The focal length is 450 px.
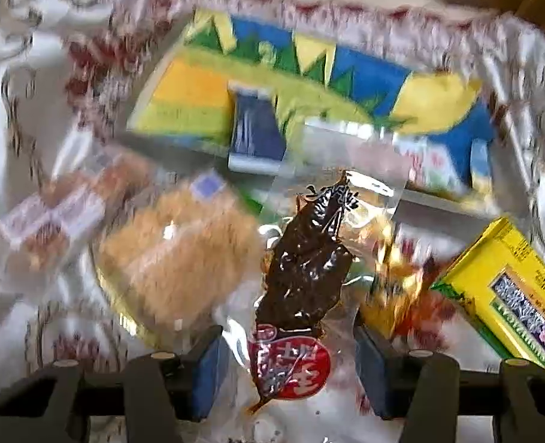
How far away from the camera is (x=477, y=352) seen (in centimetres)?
29.9

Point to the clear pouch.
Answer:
(302, 286)

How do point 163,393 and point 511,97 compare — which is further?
point 511,97

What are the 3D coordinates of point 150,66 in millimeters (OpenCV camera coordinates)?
(-109, -138, 369)

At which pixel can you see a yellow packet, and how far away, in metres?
[528,307], 0.170 metres

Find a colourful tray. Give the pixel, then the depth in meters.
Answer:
(193, 100), 0.396 meters

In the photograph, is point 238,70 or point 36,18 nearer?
point 36,18

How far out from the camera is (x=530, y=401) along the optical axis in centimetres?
7.0

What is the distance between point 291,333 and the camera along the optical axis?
14.0cm

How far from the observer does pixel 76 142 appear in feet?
1.045

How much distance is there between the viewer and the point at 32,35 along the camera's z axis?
30.8cm

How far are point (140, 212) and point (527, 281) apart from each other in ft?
0.711

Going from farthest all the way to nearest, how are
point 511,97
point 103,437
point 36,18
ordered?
1. point 511,97
2. point 36,18
3. point 103,437

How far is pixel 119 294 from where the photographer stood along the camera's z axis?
0.784 feet

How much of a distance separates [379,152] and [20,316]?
314 mm

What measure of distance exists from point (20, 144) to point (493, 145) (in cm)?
44.0

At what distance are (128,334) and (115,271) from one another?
0.118 feet

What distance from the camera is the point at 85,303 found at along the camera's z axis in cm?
23.4

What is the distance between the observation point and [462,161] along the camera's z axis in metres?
0.430

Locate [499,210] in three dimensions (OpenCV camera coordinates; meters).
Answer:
(0.216, -0.011, 0.384)
